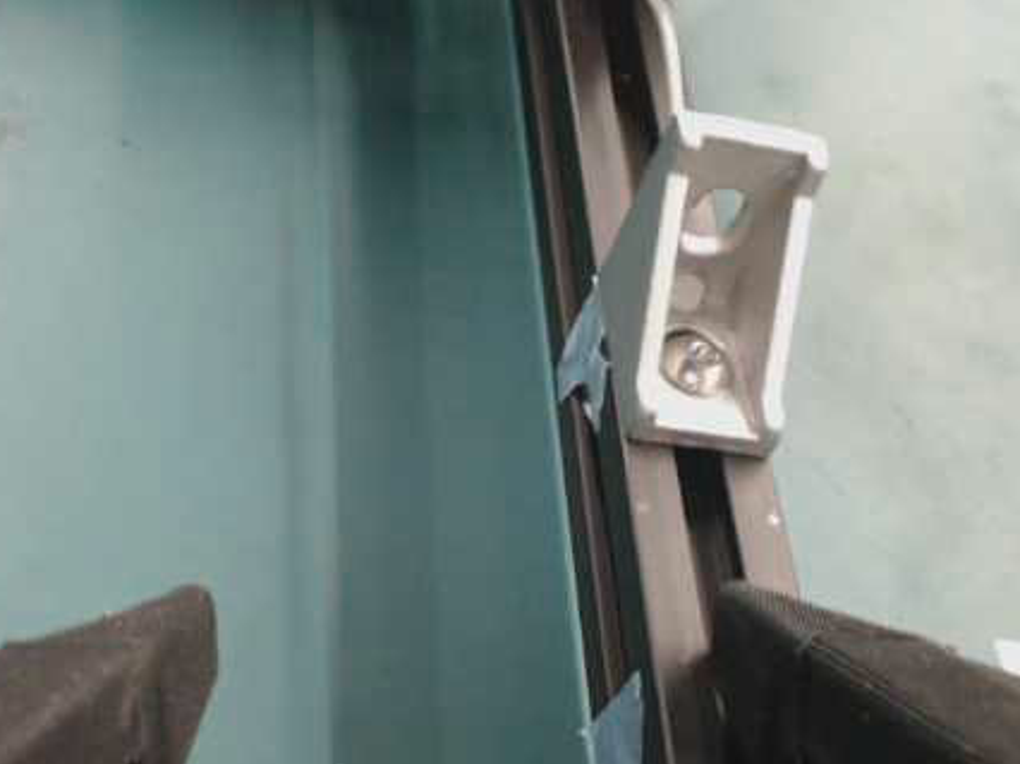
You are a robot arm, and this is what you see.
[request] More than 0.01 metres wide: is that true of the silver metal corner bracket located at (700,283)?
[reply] yes
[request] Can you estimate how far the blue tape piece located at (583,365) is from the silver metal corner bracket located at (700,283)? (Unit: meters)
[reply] 0.018
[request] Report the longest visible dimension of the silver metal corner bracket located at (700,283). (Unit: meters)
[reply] 0.038
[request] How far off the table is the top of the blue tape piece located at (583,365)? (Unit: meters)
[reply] 0.034
